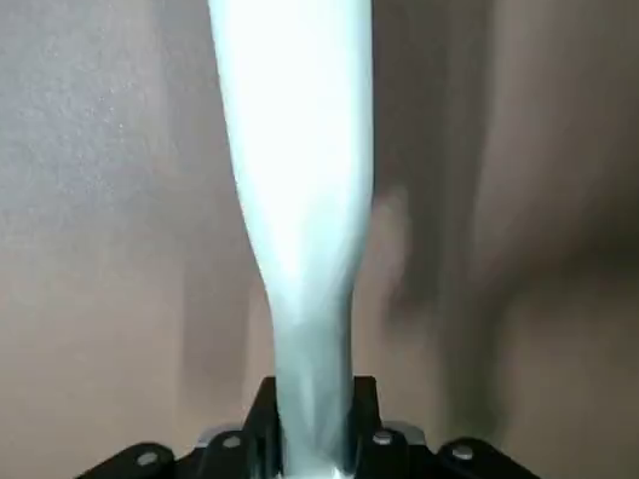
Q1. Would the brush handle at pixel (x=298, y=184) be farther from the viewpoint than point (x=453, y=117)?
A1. no

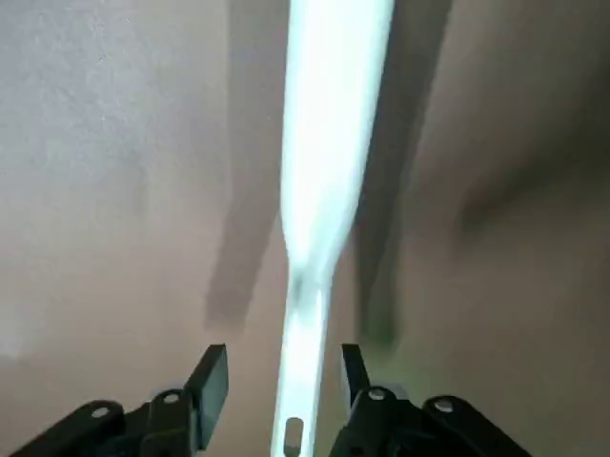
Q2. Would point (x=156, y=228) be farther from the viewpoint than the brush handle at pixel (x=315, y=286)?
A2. yes

